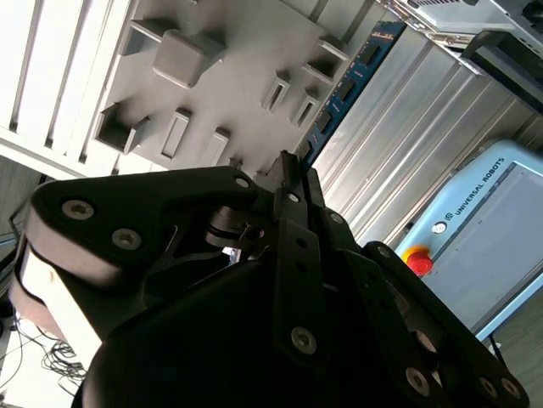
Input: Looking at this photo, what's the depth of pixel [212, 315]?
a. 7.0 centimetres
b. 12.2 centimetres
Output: a.
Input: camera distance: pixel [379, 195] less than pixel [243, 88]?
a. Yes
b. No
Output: b.
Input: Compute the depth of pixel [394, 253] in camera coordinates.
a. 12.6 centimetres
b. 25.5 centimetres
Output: a.
